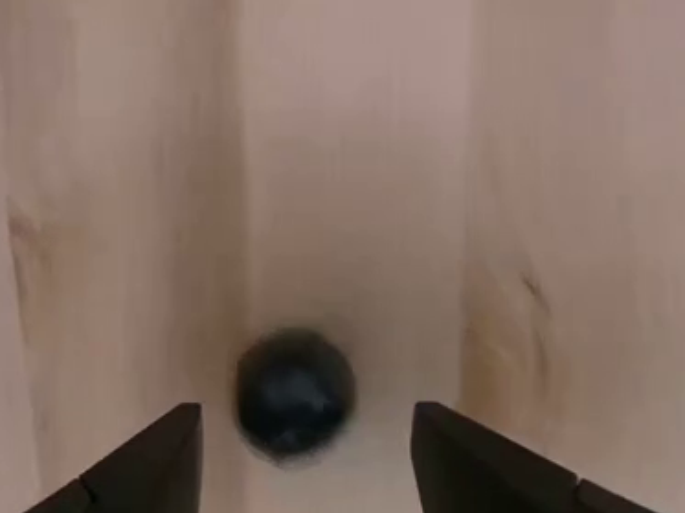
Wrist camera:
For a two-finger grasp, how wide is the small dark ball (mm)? 22 millimeters
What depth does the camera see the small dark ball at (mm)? 103 millimeters
